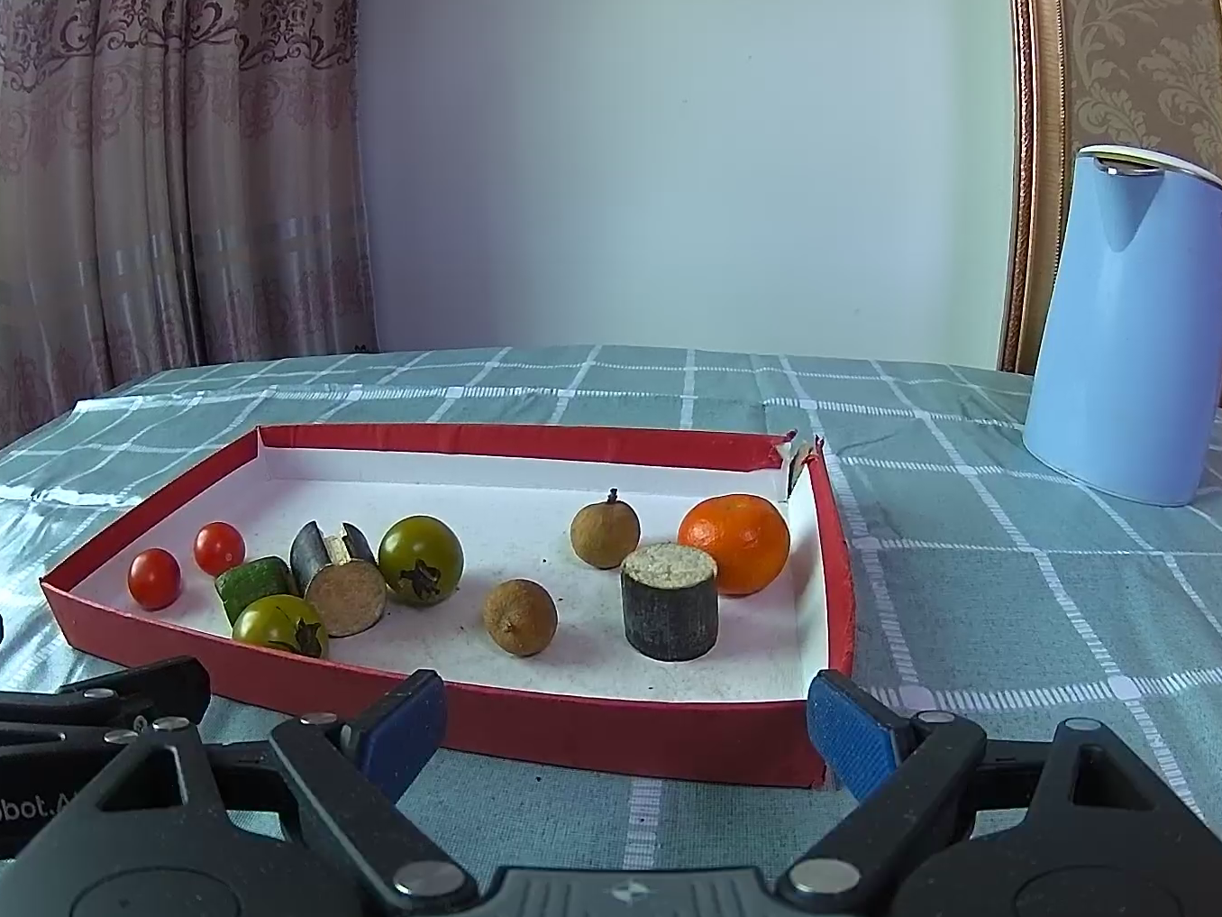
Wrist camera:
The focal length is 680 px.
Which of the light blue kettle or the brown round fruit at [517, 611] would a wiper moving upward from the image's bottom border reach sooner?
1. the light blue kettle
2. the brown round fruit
2.

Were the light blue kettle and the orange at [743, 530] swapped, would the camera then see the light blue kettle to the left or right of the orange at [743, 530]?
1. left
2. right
1.

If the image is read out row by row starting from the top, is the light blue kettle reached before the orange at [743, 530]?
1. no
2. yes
2.

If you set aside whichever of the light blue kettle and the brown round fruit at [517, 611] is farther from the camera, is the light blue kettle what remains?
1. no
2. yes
1.

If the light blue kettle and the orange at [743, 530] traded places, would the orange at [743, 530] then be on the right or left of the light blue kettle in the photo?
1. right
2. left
1.

